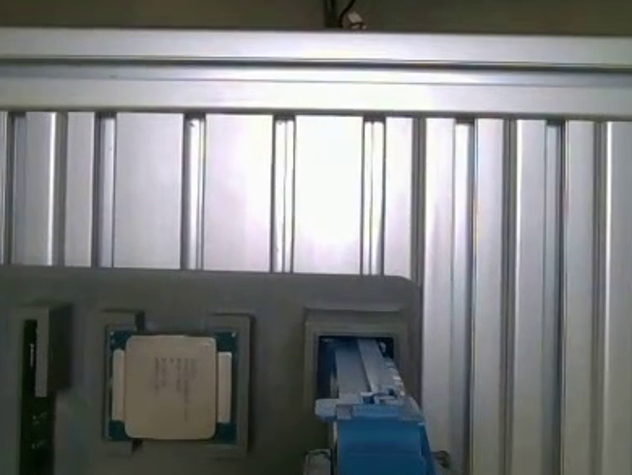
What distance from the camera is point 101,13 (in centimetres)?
112.4

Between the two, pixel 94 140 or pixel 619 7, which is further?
pixel 619 7

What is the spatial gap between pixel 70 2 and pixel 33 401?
1046mm

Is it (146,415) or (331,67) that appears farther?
(331,67)

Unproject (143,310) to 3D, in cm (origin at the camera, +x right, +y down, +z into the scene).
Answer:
(-7.3, 3.1, 27.2)

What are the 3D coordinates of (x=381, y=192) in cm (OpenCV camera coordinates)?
(2.9, -2.0, 27.9)

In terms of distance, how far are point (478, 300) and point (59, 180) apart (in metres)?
0.192

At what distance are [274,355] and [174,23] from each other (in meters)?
0.982

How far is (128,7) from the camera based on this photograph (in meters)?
1.124

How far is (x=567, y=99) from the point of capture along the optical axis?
27.8 centimetres

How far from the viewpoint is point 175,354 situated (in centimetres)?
25.9

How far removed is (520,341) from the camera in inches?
10.90

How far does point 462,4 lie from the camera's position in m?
1.101

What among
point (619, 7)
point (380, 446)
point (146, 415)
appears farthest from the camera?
point (619, 7)

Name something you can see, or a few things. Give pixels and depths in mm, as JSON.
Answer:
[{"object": "blue bracket", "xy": [380, 461], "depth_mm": 111}]

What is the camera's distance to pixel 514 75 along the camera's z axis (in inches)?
11.02

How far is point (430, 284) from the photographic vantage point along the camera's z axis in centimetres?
27.8

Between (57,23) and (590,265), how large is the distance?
3.603ft
